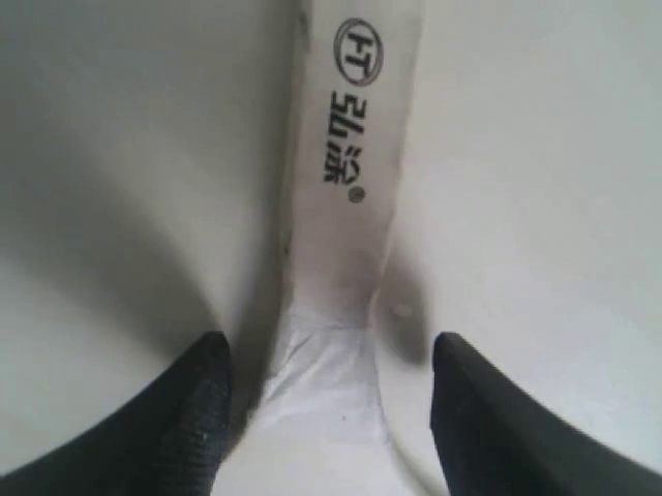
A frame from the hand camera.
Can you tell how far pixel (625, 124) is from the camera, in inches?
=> Pixel (625, 124) sits about 4.9 in away.
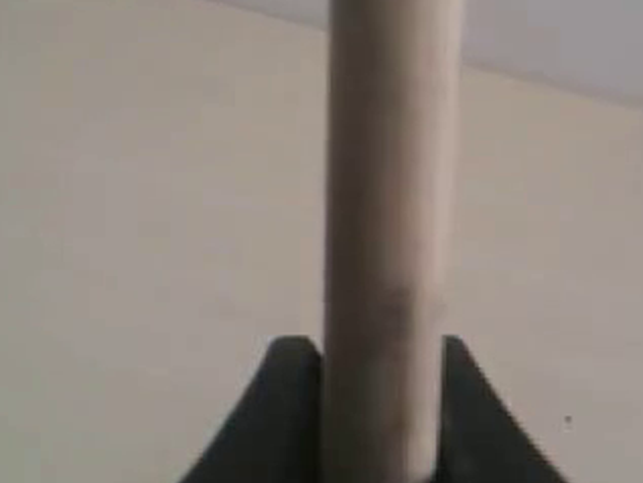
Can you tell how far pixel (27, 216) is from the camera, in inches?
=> Pixel (27, 216) sits about 13.3 in away.
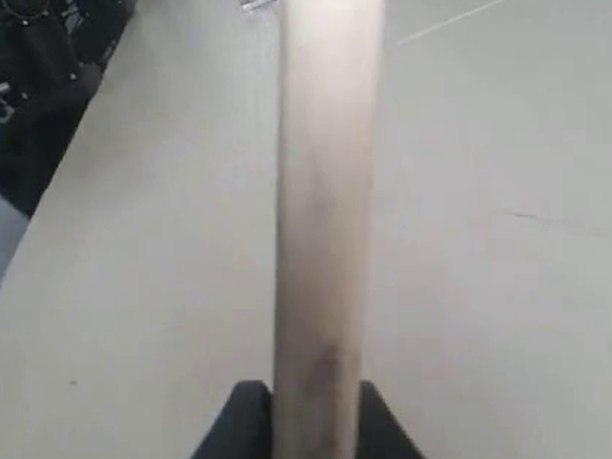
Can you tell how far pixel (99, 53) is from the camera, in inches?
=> Pixel (99, 53) sits about 52.4 in away.
